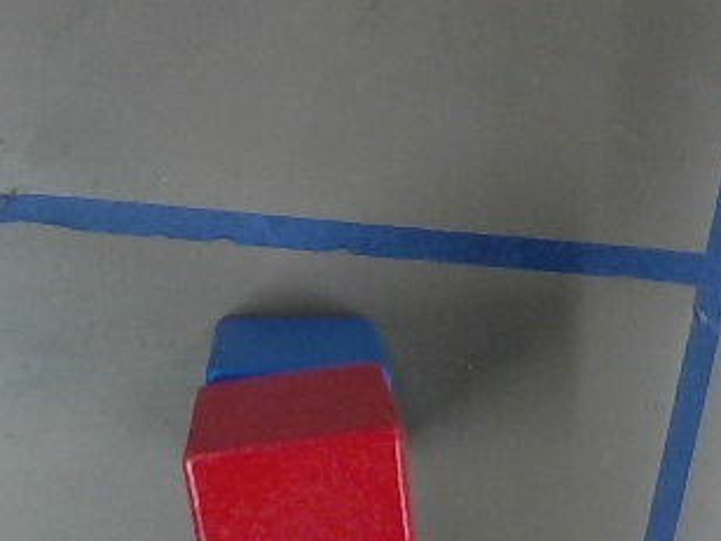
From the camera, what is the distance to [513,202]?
328 millimetres

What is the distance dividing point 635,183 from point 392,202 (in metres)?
0.072

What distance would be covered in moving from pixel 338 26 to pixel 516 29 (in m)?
0.050

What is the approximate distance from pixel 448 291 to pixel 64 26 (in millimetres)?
135

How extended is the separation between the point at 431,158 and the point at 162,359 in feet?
0.332

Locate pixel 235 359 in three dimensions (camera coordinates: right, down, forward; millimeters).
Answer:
(-34, 24, 292)

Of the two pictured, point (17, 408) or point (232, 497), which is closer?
point (232, 497)

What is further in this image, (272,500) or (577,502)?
(577,502)

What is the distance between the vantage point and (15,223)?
0.317 metres

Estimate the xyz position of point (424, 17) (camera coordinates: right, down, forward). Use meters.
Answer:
(0.018, -0.071, 0.313)

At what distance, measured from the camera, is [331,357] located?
0.296 meters

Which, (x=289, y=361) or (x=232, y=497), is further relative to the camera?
(x=289, y=361)

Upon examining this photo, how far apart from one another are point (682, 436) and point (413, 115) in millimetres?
134

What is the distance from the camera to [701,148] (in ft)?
1.077

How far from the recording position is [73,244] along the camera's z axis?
32.0cm

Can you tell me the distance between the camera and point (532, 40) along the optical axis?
1.040ft

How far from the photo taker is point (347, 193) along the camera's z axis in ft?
1.060

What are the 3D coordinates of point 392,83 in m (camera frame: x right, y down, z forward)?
(0.009, -0.053, 0.317)

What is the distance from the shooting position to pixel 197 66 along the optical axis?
31.1 cm

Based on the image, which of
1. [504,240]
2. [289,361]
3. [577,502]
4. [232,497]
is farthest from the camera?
[577,502]

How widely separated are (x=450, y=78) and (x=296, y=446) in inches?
5.06

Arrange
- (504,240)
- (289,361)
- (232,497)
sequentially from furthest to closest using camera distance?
(504,240) > (289,361) > (232,497)

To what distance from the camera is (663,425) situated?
348 millimetres
